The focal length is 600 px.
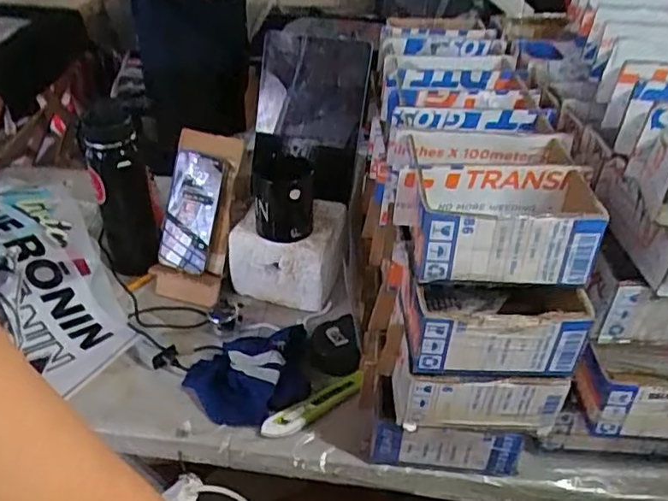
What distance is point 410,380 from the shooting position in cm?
59.7

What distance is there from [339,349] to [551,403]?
281 millimetres

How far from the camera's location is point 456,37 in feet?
3.104

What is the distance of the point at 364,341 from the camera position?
2.525ft

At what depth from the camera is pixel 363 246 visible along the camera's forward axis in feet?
3.106

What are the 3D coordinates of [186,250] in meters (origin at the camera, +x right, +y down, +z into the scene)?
(-0.252, 0.001, 1.013)

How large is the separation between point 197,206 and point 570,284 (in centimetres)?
57.1

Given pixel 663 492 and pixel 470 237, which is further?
pixel 663 492

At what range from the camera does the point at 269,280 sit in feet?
2.957

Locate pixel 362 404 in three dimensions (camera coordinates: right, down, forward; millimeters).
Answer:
(34, 188, 740)

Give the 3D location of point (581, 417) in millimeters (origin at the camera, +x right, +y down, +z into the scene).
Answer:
(271, 184, 686)

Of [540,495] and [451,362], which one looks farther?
[540,495]

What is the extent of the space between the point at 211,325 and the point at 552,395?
1.500 feet

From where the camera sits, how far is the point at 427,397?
1.953ft

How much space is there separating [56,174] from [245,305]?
0.592m

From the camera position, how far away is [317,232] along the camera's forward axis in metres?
0.871

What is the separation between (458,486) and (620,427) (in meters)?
0.183

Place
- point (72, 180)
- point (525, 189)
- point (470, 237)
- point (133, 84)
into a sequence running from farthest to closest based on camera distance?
point (133, 84) → point (72, 180) → point (525, 189) → point (470, 237)

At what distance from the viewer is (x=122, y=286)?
0.920 m

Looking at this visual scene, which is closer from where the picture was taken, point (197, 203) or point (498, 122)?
point (498, 122)

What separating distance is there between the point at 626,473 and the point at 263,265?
1.691 ft

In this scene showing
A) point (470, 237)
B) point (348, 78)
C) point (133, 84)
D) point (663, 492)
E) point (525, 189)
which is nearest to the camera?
point (470, 237)

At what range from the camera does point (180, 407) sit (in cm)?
74.1
